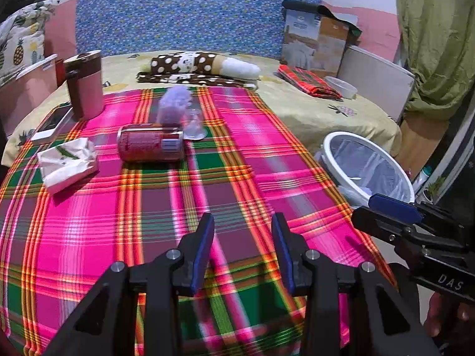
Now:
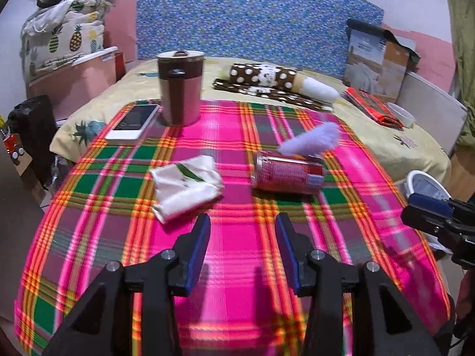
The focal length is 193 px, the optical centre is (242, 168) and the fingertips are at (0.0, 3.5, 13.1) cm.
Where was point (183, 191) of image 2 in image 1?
[61, 168]
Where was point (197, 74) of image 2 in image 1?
[95, 71]
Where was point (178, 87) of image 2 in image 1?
[74, 85]
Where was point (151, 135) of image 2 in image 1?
[63, 131]
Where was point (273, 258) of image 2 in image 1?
[126, 221]
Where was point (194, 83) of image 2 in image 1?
[92, 79]
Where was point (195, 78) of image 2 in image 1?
[91, 75]
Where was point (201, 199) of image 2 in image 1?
[75, 174]
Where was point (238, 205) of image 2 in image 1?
[109, 177]
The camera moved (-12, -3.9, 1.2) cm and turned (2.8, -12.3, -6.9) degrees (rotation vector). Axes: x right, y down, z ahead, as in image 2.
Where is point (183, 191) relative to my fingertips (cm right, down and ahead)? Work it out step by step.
In image 1: (61, 168)
Lens distortion: too large to triangulate
Estimated depth ~ 18.6 cm
Right of the camera ~ -5.9 cm
Down from the camera ~ 2.3 cm
Offset = (right, down, depth) - fingertips = (-5.9, 2.3, 18.6) - (0.0, 3.5, 13.1) = (-5.9, -1.2, 5.5) cm
Between the fingers? no
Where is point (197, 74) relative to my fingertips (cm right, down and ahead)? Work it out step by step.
In image 1: (95, 71)
Lens distortion: too large to triangulate
Estimated depth ~ 29.7 cm
Right of the camera ~ -7.6 cm
Down from the camera ~ -16.2 cm
Offset = (right, down, depth) - fingertips = (-7.6, -16.2, 29.7) - (0.0, 3.5, 13.1) = (-7.6, -19.7, 16.6) cm
Between the fingers? no
